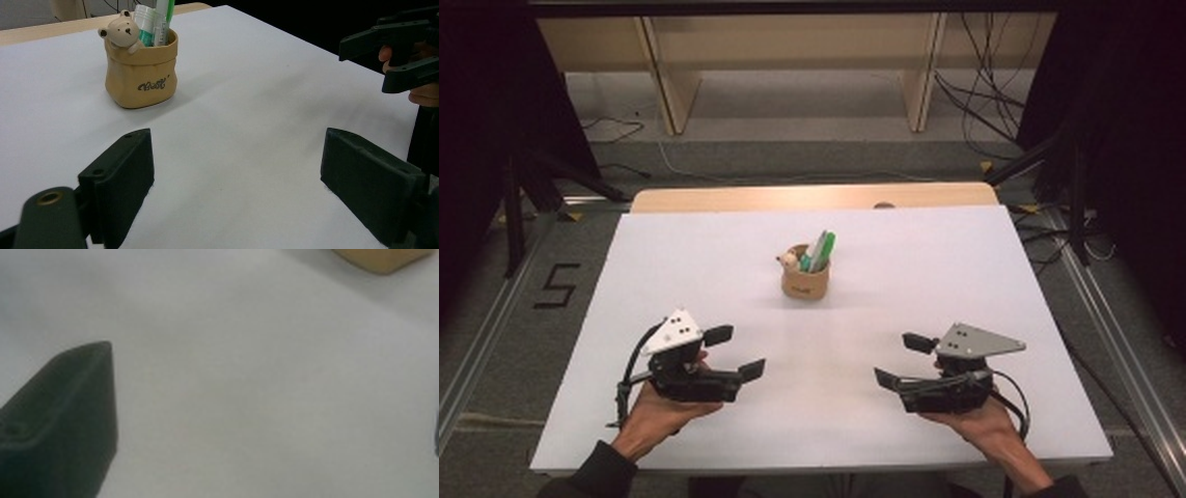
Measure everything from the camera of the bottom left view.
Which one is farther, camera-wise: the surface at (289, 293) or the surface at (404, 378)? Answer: The surface at (289, 293).
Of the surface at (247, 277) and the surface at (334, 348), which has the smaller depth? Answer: The surface at (334, 348).
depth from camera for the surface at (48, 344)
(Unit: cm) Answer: 28.2 centimeters.
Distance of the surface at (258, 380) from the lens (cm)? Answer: 24.3 centimeters.
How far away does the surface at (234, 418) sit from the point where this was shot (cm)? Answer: 22.9 centimeters.
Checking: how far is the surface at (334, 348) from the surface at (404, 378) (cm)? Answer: 3.8 centimeters.
